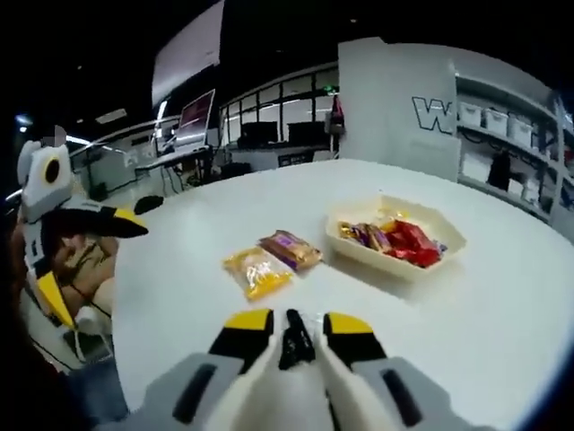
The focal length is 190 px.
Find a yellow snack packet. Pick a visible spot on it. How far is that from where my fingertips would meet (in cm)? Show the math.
Where the fingertips would meet: pixel (311, 300), depth: about 12.8 cm
Yellow snack packet: pixel (257, 273), depth: about 18.3 cm
Ahead = object depth - fingertip depth = 18.3 - 12.8 = 5.5 cm
Right of the fingertips: about -5.0 cm
Down from the fingertips: about -0.6 cm
Total distance = sqrt(ahead^2 + right^2 + down^2) = sqrt(5.5^2 + (-5.0)^2 + (-0.6)^2) = 7.5 cm
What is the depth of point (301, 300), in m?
0.168
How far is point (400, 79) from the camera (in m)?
1.647
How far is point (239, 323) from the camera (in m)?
0.081
